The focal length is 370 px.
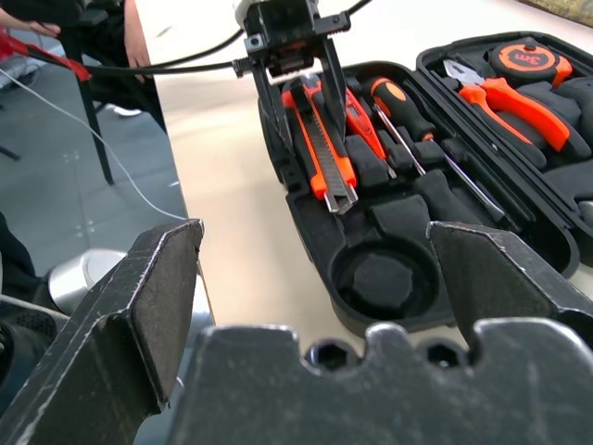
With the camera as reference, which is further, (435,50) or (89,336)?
(435,50)

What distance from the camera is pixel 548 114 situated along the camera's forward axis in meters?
0.269

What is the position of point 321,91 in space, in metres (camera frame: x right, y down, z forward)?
(0.021, -0.099, 0.284)

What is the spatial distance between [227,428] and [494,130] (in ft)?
0.939

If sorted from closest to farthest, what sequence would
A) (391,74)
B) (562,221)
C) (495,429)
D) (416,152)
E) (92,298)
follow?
1. (495,429)
2. (92,298)
3. (562,221)
4. (416,152)
5. (391,74)

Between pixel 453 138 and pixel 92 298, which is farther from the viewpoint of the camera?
pixel 453 138

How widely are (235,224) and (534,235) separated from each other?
19.2cm

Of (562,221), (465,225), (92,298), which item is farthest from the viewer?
(562,221)

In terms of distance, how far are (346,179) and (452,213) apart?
0.068m

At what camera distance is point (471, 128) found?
0.888 ft

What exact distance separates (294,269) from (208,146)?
5.94 inches

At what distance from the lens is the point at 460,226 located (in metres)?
0.086

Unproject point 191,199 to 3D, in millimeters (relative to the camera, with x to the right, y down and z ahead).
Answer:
(-80, -15, 283)

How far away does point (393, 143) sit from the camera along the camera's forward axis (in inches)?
10.80

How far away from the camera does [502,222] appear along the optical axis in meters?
0.226

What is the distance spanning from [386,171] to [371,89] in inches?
4.21

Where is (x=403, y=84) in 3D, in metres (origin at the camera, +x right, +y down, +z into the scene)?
(0.097, -0.119, 0.326)

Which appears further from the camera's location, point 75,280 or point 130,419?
point 75,280

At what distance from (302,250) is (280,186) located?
0.063m

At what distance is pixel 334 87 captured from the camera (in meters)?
0.254

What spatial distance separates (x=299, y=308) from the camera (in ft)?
0.722

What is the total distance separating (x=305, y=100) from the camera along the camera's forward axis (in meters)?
0.279

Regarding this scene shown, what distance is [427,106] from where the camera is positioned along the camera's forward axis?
0.978 feet
